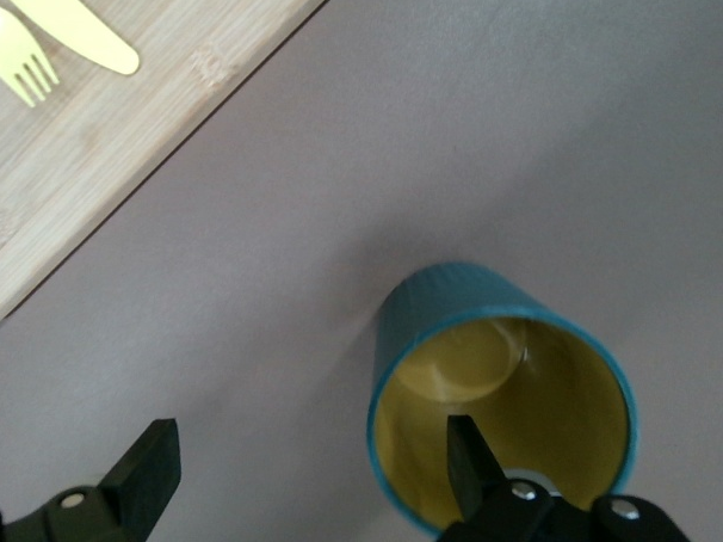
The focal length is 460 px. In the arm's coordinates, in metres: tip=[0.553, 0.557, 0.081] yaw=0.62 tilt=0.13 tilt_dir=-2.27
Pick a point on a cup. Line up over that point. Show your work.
Cup: pixel (502, 412)
Spot straight below the gripper: (340, 350)
Error right in the picture ≈ 0.080 m
Error up in the picture ≈ -0.023 m
Picture right, in the arm's axes = (cos(yaw), sin(yaw)) = (cos(0.62), sin(0.62)) = (0.814, 0.581)
Picture up, in the arm's axes = (-sin(yaw), cos(yaw)) = (-0.581, 0.814)
Move = error right * picture right + error up * picture up = 0.080 * (0.814, 0.581) + (-0.023) * (-0.581, 0.814) = (0.078, 0.028) m
Target = tip + move = (0.553, 0.557) + (0.078, 0.028) = (0.631, 0.585) m
Distance to move = sqrt(0.078^2 + 0.028^2) = 0.083 m
Lined up already (within 0.02 m)? 0.083 >= 0.02, so no
